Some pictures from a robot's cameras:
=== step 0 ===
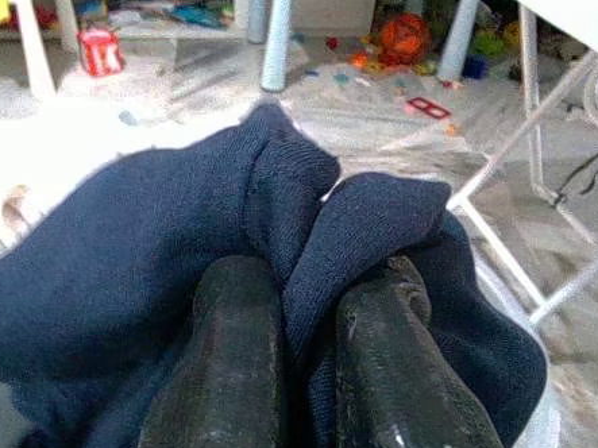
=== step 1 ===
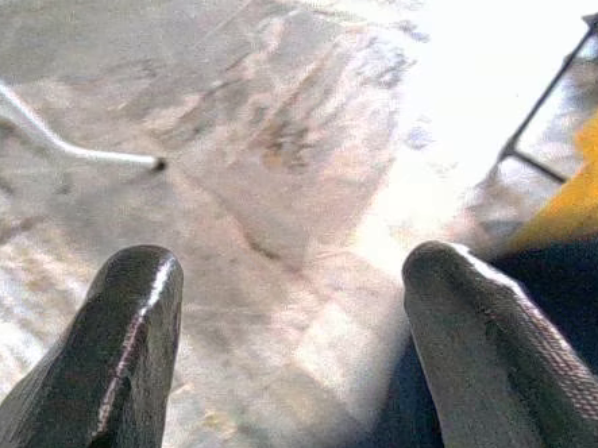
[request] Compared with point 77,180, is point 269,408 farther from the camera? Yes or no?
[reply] No.
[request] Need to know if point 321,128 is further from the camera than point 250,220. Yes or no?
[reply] Yes.
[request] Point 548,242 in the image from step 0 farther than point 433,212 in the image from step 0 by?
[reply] Approximately 1241 millimetres.
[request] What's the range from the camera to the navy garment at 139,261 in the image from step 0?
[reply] Approximately 96 millimetres.
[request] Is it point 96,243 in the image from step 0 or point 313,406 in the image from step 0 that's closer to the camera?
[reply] Point 313,406 in the image from step 0.
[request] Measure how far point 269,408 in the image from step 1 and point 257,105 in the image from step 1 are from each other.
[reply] Approximately 720 millimetres.
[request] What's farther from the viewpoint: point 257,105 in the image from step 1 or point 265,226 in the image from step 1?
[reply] Point 257,105 in the image from step 1.
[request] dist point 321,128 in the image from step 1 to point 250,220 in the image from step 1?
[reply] Approximately 339 millimetres.
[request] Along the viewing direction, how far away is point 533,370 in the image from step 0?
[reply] Approximately 119 millimetres.
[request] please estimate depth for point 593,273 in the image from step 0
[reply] Approximately 952 millimetres.
